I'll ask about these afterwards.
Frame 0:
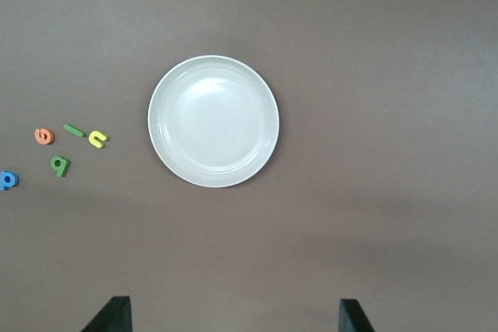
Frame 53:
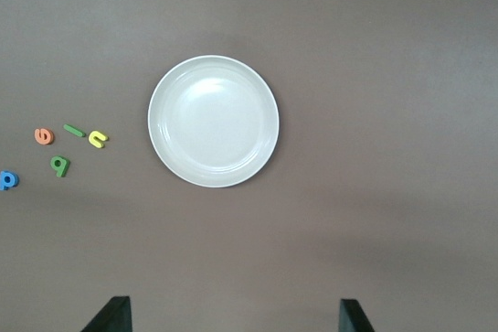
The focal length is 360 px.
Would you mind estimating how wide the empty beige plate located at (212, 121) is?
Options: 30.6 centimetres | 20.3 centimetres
20.3 centimetres
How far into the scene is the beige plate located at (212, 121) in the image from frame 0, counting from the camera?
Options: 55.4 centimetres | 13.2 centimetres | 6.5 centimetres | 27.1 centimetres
55.4 centimetres
